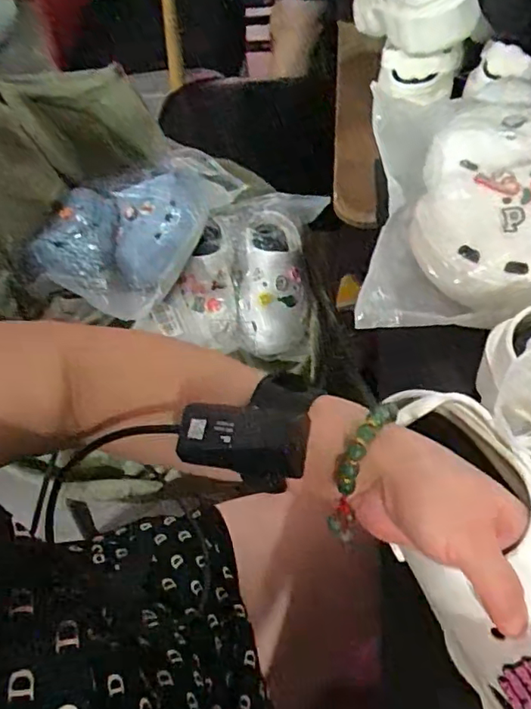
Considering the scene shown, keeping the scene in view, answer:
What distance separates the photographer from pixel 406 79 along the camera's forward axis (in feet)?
2.400

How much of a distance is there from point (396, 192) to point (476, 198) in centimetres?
8.3

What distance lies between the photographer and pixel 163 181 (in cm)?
83.4

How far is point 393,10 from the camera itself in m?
0.683

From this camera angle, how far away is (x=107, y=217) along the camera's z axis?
32.64 inches

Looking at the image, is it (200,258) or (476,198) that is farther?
(200,258)

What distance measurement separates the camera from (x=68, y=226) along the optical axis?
0.821 m

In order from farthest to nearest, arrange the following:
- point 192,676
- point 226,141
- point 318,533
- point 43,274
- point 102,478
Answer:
point 226,141
point 43,274
point 102,478
point 318,533
point 192,676

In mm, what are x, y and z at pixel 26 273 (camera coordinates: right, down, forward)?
(-342, -116, 798)

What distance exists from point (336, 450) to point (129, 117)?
2.513 ft

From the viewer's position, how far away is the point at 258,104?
125.3 centimetres

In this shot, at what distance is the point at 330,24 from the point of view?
118.7 cm

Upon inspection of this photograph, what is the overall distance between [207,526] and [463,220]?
0.381 m

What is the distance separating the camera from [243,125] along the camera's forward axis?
1299 mm

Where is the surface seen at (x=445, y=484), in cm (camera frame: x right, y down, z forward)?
(9.1, 6.6, 28.3)

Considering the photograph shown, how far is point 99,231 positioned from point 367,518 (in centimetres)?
65.8

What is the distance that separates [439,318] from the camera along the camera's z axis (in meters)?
0.469

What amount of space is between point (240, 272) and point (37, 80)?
0.391 metres

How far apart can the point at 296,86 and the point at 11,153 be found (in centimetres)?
65.8

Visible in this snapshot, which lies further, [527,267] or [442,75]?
[442,75]

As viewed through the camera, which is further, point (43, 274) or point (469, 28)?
point (43, 274)

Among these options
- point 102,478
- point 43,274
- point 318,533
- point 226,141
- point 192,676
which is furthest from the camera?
point 226,141

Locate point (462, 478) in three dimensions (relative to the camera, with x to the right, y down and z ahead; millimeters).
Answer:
(101, 64, 287)
